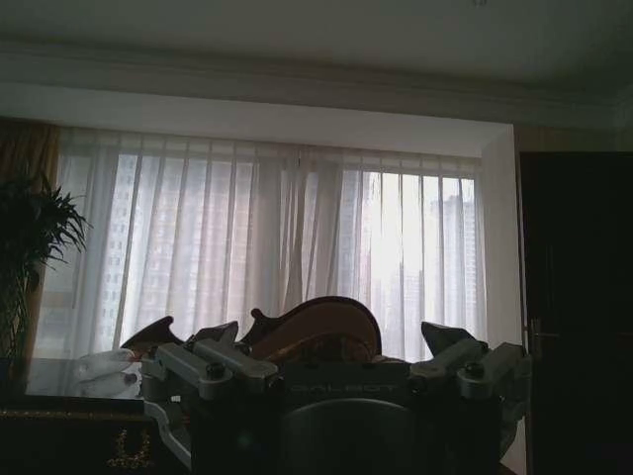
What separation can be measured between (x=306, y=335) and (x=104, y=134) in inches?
93.16

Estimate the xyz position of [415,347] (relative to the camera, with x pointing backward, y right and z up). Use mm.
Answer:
(-3082, 827, -859)

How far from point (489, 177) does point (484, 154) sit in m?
0.202

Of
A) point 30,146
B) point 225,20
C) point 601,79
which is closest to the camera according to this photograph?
point 225,20

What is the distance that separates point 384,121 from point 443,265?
1354mm

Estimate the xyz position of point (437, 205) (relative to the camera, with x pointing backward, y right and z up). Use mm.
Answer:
(-3284, 1065, 299)

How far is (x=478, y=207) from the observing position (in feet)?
10.767

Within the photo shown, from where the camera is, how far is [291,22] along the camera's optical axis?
199.4 centimetres

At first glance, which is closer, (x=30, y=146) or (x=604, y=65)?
(x=604, y=65)

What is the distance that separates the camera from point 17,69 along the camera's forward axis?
2298 millimetres

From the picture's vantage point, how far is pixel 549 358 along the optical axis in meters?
2.114

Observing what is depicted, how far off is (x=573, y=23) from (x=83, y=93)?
2.760 metres

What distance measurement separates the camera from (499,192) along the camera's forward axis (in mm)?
2560

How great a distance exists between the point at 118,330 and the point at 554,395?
2944 mm

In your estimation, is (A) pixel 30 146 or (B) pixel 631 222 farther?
(A) pixel 30 146

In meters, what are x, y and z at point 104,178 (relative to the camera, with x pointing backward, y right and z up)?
(-3.114, -1.689, 0.502)

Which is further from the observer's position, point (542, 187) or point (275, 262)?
point (275, 262)

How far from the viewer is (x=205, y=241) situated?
3094 millimetres

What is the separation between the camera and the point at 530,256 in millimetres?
2206

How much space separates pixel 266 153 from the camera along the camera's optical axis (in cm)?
323.8

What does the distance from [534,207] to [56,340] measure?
3.451 m

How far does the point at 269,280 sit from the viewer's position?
308.8cm

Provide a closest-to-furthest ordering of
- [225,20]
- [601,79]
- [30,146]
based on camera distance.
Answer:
[225,20] < [601,79] < [30,146]
